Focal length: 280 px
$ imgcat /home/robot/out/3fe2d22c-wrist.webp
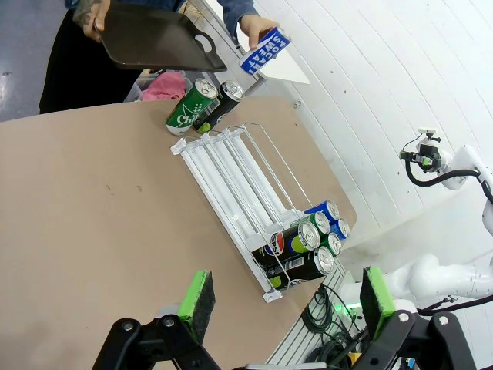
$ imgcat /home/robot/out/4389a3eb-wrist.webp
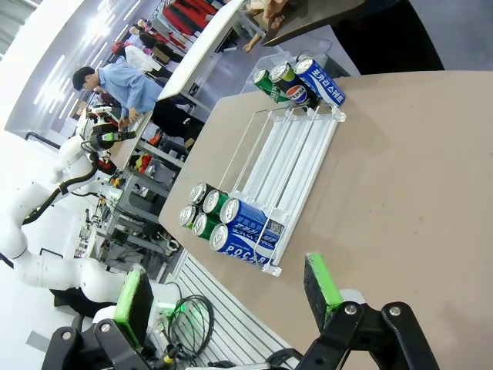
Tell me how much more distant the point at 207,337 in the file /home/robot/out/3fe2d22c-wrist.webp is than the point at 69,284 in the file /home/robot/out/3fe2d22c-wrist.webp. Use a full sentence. Behind the point at 69,284 in the file /home/robot/out/3fe2d22c-wrist.webp, at a greater camera distance, sits the point at 207,337 in the file /home/robot/out/3fe2d22c-wrist.webp, by 10.8 cm.
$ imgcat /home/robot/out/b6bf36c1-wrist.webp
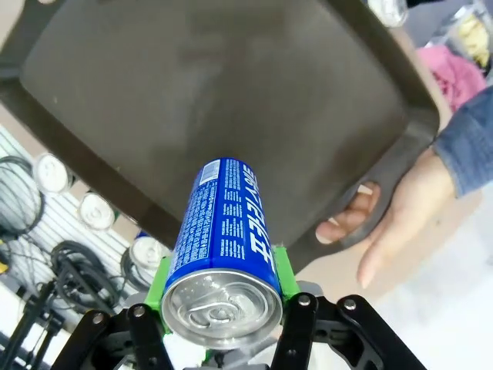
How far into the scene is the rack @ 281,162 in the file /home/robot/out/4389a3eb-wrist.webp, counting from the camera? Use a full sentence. From where the picture was taken, the rack @ 281,162 in the file /home/robot/out/4389a3eb-wrist.webp is about 68.5 cm away.
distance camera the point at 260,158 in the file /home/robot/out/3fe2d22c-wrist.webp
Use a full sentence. Relative to the camera, the point at 260,158 in the file /home/robot/out/3fe2d22c-wrist.webp sits at a depth of 76.0 cm.
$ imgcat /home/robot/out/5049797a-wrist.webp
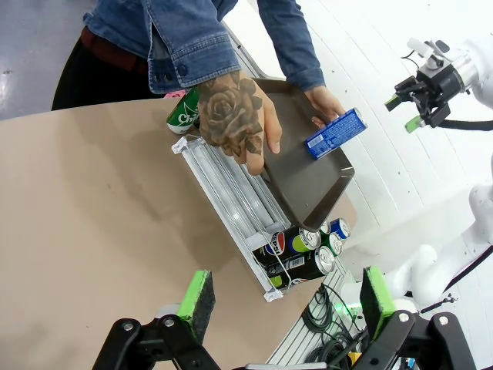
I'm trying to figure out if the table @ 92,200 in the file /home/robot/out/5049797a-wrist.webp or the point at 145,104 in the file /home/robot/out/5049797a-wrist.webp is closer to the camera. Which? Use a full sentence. Between the table @ 92,200 in the file /home/robot/out/5049797a-wrist.webp and the point at 145,104 in the file /home/robot/out/5049797a-wrist.webp, the one more in the foreground is the table @ 92,200 in the file /home/robot/out/5049797a-wrist.webp.
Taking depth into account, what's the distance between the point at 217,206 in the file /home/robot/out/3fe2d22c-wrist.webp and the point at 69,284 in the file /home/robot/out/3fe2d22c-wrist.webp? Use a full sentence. In the real scene, the point at 217,206 in the file /home/robot/out/3fe2d22c-wrist.webp and the point at 69,284 in the file /home/robot/out/3fe2d22c-wrist.webp are separated by 32.1 cm, point to point.
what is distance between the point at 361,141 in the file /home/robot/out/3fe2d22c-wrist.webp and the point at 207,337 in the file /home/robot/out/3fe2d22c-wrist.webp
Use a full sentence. Taking depth into account, the point at 361,141 in the file /home/robot/out/3fe2d22c-wrist.webp and the point at 207,337 in the file /home/robot/out/3fe2d22c-wrist.webp are 162.3 cm apart.
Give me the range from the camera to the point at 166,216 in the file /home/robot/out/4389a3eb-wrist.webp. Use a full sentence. Measured from the camera, the point at 166,216 in the file /home/robot/out/4389a3eb-wrist.webp is 108.8 cm away.
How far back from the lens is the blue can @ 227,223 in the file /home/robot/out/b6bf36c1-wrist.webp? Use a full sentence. The camera sees the blue can @ 227,223 in the file /home/robot/out/b6bf36c1-wrist.webp at a depth of 12.7 cm.
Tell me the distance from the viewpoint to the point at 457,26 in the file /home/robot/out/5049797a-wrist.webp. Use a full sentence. The image puts the point at 457,26 in the file /home/robot/out/5049797a-wrist.webp at a depth of 109.5 cm.
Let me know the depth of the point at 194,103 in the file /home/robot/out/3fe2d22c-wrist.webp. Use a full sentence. Measured from the camera, the point at 194,103 in the file /home/robot/out/3fe2d22c-wrist.webp is 50.9 cm away.
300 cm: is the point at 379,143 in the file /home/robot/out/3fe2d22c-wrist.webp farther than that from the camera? No
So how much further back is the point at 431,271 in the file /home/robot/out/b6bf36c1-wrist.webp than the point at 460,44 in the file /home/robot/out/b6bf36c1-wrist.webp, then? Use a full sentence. Behind the point at 460,44 in the file /home/robot/out/b6bf36c1-wrist.webp, at a greater camera distance, sits the point at 431,271 in the file /home/robot/out/b6bf36c1-wrist.webp, by 27.1 cm.
